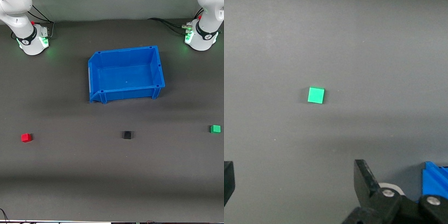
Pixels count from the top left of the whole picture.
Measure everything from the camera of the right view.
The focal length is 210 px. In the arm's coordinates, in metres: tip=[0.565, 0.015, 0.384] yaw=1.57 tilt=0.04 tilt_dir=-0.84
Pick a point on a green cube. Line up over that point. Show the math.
Green cube: pixel (316, 95)
Going straight down, the gripper lands at: (308, 102)
Error right in the picture ≈ 0.019 m
Error up in the picture ≈ 0.018 m
Picture right, in the arm's axes = (cos(yaw), sin(yaw)) = (cos(1.57), sin(1.57)) = (0.001, 1.000)
Picture up, in the arm's axes = (-sin(yaw), cos(yaw)) = (-1.000, 0.001)
Move = error right × picture right + error up × picture up = 0.019 × (0.001, 1.000) + 0.018 × (-1.000, 0.001) = (-0.018, 0.019) m
Goal = tip + move = (0.565, 0.015) + (-0.018, 0.019) = (0.547, 0.034) m
Distance to move = √((-0.018)² + 0.019²) = 0.026 m
Lined up before moving (within 0.02 m)? 0.026 ≥ 0.02, so no
